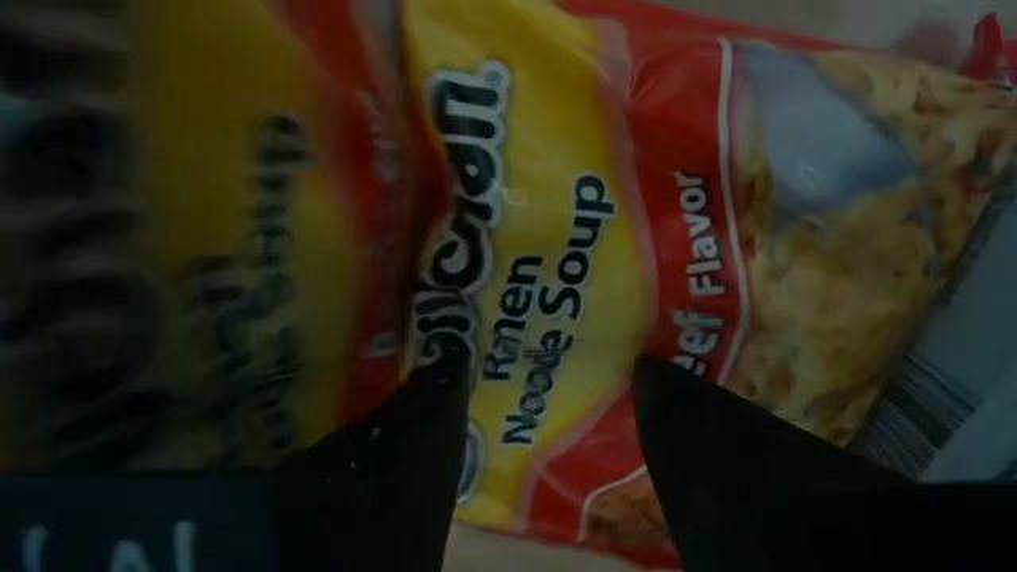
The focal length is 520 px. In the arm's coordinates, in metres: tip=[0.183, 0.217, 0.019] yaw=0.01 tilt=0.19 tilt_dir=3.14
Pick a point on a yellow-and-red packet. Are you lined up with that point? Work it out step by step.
Yellow-and-red packet: at (555, 318)
Going straight down, the gripper lands at: (559, 380)
Error right in the image ≈ -0.001 m
Error up in the image ≈ 0.015 m
Image right, in the arm's axes = (cos(yaw), sin(yaw)) = (cos(0.01), sin(0.01)) = (1.000, 0.010)
Image up, in the arm's axes = (-sin(yaw), cos(yaw)) = (-0.010, 1.000)
Move = error right × image right + error up × image up = -0.001 × (1.000, 0.010) + 0.015 × (-0.010, 1.000) = (-0.001, 0.015) m
Target = tip + move = (0.183, 0.217) + (-0.001, 0.015) = (0.182, 0.232) m
Length of the move = √((-0.001)² + 0.015²) = 0.015 m
Lined up (within 0.02 m)? 0.015 < 0.02, so yes
